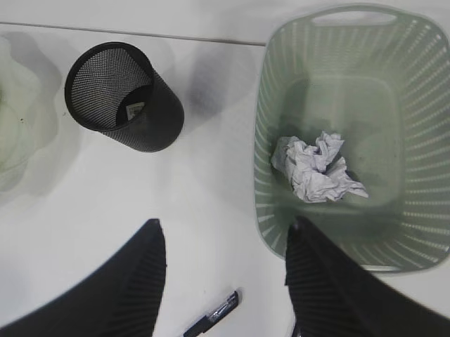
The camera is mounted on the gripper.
1. which direction does the basket at [368, 81] need to go to line up with the gripper, right or left as seen in the picture?
(a) right (b) left
(b)
2. Which way along the image's horizontal axis does the pen at [208, 321] need to go to meet the basket at [368, 81]? Select left or right.
(a) left (b) right
(b)
3. To narrow the gap to the pen at [208, 321], which vertical direction should the gripper move in the picture?
(a) down (b) up
(a)
